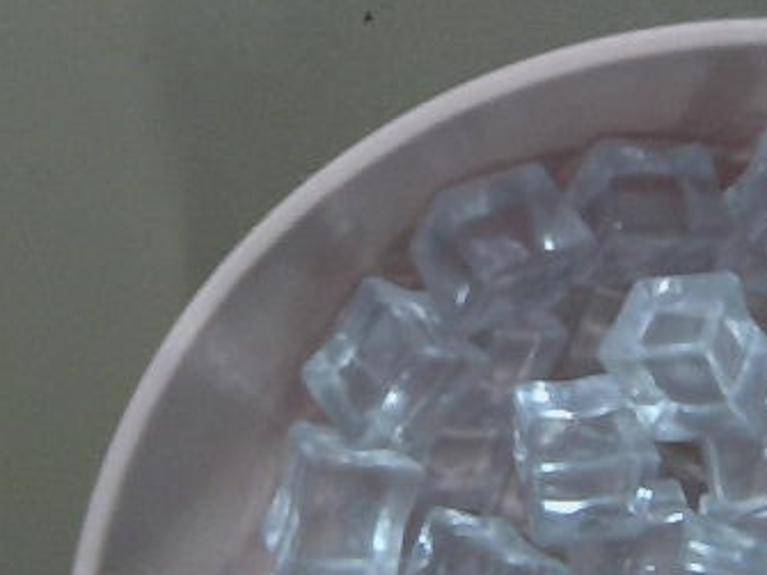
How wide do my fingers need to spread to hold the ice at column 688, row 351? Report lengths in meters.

0.024 m

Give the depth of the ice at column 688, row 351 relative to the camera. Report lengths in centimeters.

18.5 cm

